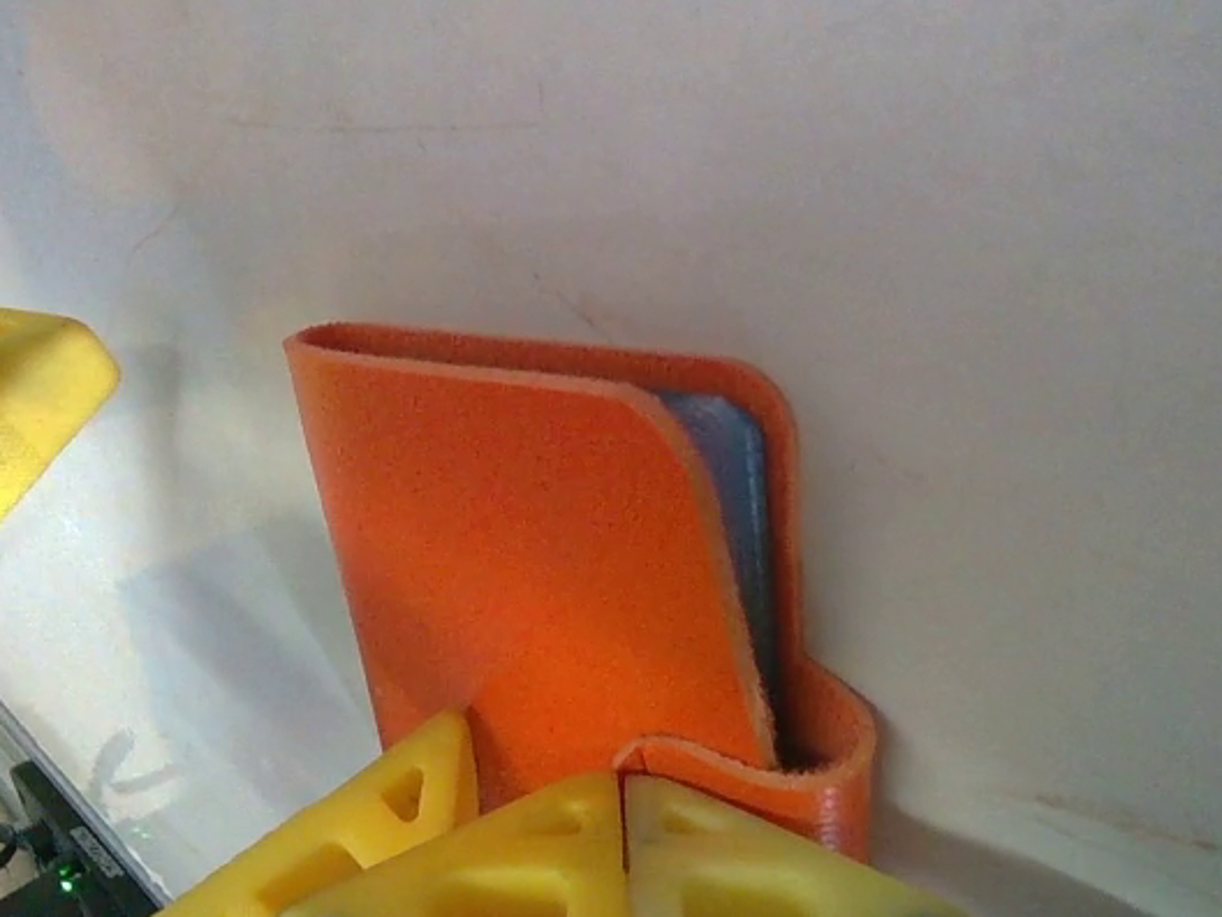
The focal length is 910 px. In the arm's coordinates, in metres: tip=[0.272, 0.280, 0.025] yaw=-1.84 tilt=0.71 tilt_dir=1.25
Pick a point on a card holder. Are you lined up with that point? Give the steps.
Card holder: at (526, 563)
Spot straight below the gripper: (715, 742)
Error right in the image ≈ -0.018 m
Error up in the image ≈ 0.022 m
Image right, in the arm's axes = (cos(yaw), sin(yaw)) = (cos(-1.84), sin(-1.84)) = (-0.266, -0.964)
Image up, in the arm's axes = (-sin(yaw), cos(yaw)) = (0.964, -0.266)
Move = error right × image right + error up × image up = -0.018 × (-0.266, -0.964) + 0.022 × (0.964, -0.266) = (0.026, 0.011) m
New position = tip + move = (0.272, 0.280) + (0.026, 0.011) = (0.298, 0.291) m
Distance to move = √(0.026² + 0.011²) = 0.028 m
Lined up (within 0.02 m)? 0.028 ≥ 0.02, so no
